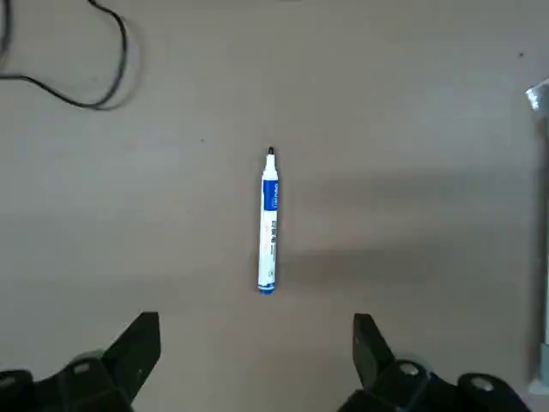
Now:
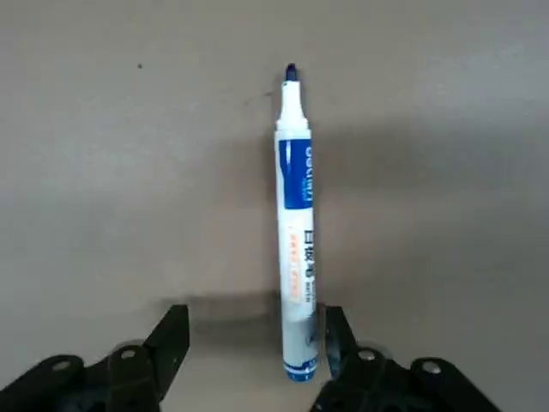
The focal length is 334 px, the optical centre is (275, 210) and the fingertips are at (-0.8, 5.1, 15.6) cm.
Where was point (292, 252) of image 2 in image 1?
[266, 231]
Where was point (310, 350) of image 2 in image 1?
[271, 278]
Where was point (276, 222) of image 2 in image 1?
[259, 219]
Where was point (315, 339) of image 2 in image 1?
[273, 273]
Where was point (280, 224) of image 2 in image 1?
[261, 220]
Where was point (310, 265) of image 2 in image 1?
[273, 237]
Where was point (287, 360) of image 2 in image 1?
[260, 283]
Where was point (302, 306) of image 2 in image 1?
[268, 257]
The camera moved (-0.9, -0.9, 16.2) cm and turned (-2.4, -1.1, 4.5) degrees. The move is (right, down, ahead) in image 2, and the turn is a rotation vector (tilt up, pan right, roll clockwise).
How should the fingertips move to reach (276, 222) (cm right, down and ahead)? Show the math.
Match in image 1: (259, 219)
Lens distortion: small
With the camera's turn undone = (259, 219) rotated by (2.4, 1.1, -4.5) degrees = (266, 206)
Shift in y = 206 - 222 = -16 px
Pixels from centre = 206 - 210 = -4 px
Depth = (focal length · move down - pixels from centre · move ahead) / shift = (334 · (-0.9) - (-4) · 16.2) / (-16) = (-300.6 - (-64.8)) / (-16) = -235.8 / (-16) = 14.7 cm
Right of the camera = (x - centre x) · depth / focal length = (276 - 275) · 14.7 / 334 = 0.0 cm
Down from the camera = (y - centre y) · depth / focal length = (222 - 210) · 14.7 / 334 = 0.5 cm
From the fingertips = (right, down, depth) - fingertips = (0.0, 0.5, 14.7) - (-0.8, 5.1, 15.6) = (0.8, -4.6, -0.9) cm
Between the fingers? no
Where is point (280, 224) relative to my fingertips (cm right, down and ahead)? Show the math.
Match in image 1: (261, 220)
Lens distortion: small
With the camera's turn undone = (261, 220) rotated by (2.4, 1.1, -4.5) degrees = (268, 207)
Shift in y = 207 - 224 = -17 px
Pixels from centre = 207 - 210 = -3 px
Depth = (focal length · move down - pixels from centre · move ahead) / shift = (334 · (-0.9) - (-3) · 16.2) / (-17) = (-300.6 - (-48.6)) / (-17) = -252 / (-17) = 14.8 cm
Right of the camera = (x - centre x) · depth / focal length = (280 - 275) · 14.8 / 334 = 0.2 cm
Down from the camera = (y - centre y) · depth / focal length = (224 - 210) · 14.8 / 334 = 0.6 cm
From the fingertips = (right, down, depth) - fingertips = (0.2, 0.6, 14.8) - (-0.8, 5.1, 15.6) = (1.0, -4.5, -0.8) cm
Between the fingers? no
